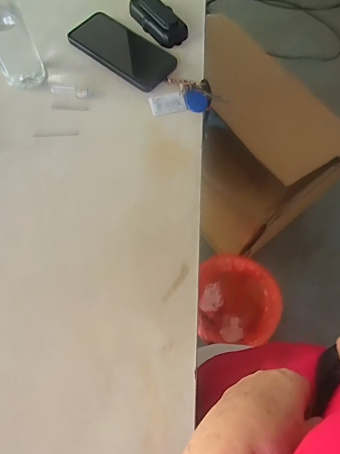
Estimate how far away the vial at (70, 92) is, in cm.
47.6
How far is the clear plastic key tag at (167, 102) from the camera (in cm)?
47.4
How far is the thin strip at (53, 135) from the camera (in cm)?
45.6
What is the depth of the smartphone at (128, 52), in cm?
50.6
